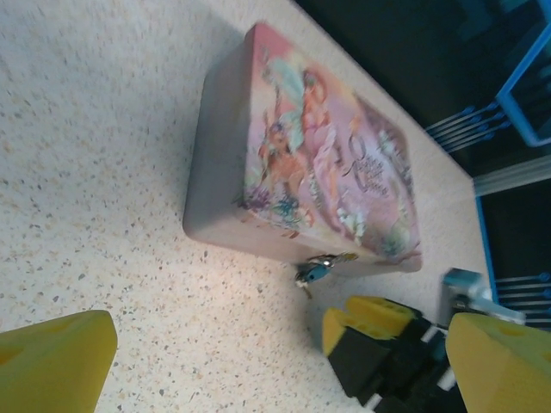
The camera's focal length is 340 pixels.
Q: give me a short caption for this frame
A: Illustrated pink box on a speckled countertop
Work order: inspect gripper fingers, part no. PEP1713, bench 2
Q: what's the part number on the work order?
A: The part number is PEP1713.
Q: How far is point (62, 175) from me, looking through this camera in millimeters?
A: 226
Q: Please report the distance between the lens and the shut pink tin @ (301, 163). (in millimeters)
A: 266
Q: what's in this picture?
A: A closed pink box with fairy-like figures on its lid sits on a pale speckled surface, with yellow gripper fingers at the lower edges and a black and yellow device nearby.
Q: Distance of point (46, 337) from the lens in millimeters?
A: 73
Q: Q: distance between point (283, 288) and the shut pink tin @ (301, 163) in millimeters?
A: 134
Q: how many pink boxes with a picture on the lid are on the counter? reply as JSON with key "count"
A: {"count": 1}
